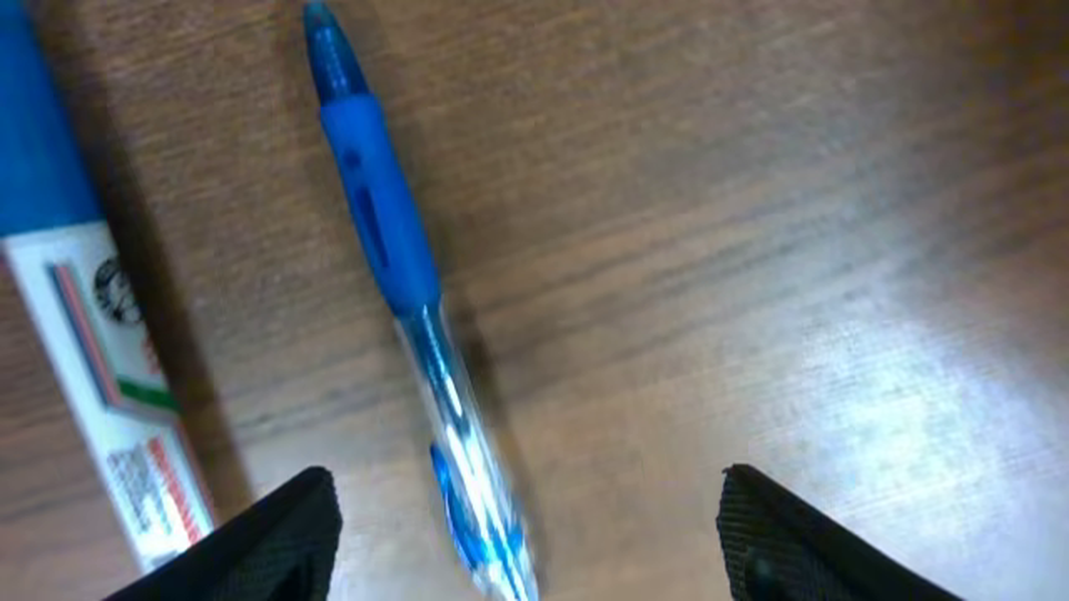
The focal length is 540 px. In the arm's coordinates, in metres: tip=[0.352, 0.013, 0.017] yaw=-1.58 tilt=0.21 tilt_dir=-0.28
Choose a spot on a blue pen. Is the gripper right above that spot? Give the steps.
Blue pen: pixel (485, 520)
Spot straight below the gripper: (523, 411)
Error right in the picture ~ -0.009 m
Error up in the picture ~ -0.023 m
Picture right, in the arm's axes = (cos(yaw), sin(yaw)) = (cos(-1.58), sin(-1.58)) = (-0.009, -1.000)
Picture up, in the arm's axes = (-sin(yaw), cos(yaw)) = (1.000, -0.009)
Move = error right * picture right + error up * picture up = -0.009 * (-0.009, -1.000) + (-0.023) * (1.000, -0.009) = (-0.023, 0.009) m
Goal = tip + move = (0.352, 0.013) + (-0.023, 0.009) = (0.329, 0.022) m
Distance to move = sqrt((-0.023)**2 + 0.009**2) = 0.025 m
Lined up (within 0.02 m)? 0.025 >= 0.02, so no
